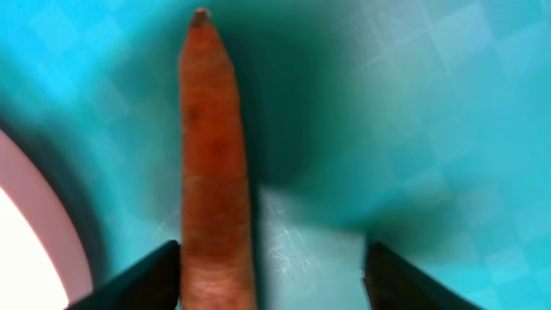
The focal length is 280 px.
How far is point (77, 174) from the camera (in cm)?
10.1
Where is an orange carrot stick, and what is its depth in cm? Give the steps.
Location: (217, 283)
Opposite edges: (183, 159), (244, 159)
Size in pixels = 244 - 183 = 61 px
Actual size ≈ 1.7 cm
Depth = focal length × actual size / size in pixels = 280 × 1.7 / 61 = 7.8 cm
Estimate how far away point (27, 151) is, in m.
0.100
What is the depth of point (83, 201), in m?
0.104
